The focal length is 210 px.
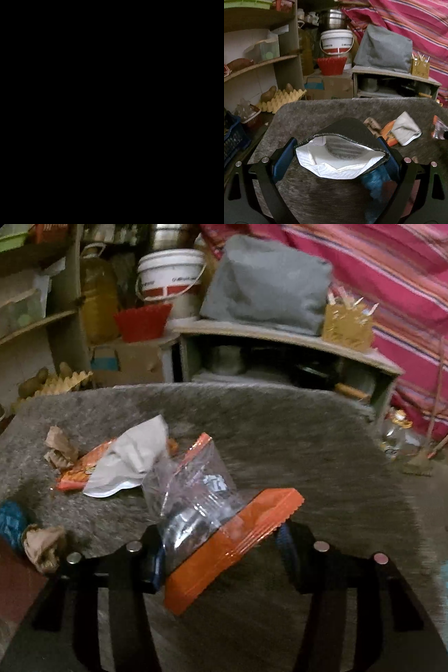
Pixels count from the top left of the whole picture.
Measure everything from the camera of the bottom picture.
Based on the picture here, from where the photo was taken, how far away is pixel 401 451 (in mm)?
955

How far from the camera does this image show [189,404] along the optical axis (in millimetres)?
313

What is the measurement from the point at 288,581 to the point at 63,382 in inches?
34.72

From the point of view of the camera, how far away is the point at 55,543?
11.6cm

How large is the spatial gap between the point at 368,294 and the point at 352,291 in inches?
3.41

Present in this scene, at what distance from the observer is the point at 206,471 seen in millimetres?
133

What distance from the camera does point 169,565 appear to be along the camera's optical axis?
8.2 centimetres

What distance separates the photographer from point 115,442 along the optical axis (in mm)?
215

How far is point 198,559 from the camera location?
0.081 meters

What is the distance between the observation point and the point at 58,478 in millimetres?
201

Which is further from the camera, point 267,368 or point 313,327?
point 267,368

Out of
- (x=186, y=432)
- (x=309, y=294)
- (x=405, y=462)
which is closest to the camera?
(x=186, y=432)

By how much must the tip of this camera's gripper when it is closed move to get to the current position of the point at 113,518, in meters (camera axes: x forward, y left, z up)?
(0.041, 0.105, -0.027)

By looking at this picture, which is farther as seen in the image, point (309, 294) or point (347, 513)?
point (309, 294)

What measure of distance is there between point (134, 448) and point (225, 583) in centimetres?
15.0

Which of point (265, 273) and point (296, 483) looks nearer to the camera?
point (296, 483)

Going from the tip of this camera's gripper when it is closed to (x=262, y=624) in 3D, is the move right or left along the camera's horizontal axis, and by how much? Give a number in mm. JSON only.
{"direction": "right", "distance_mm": 23}

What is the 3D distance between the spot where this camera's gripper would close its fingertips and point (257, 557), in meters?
0.056

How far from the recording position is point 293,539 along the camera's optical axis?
0.081m

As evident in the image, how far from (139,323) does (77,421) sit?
0.499m

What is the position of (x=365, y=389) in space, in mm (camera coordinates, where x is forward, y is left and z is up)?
(612, -503, 212)

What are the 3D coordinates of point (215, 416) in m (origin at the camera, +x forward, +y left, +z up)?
(0.293, 0.011, 0.043)

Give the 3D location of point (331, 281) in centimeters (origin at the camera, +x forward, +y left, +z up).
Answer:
(47.0, -35.1, 55.2)

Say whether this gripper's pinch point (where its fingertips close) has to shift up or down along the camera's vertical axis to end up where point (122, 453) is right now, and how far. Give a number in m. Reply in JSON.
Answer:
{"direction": "up", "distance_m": 0.033}

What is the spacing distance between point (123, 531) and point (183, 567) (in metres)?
0.111

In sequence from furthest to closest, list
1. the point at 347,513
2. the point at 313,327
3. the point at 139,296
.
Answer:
the point at 139,296, the point at 313,327, the point at 347,513

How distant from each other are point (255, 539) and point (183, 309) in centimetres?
94.4
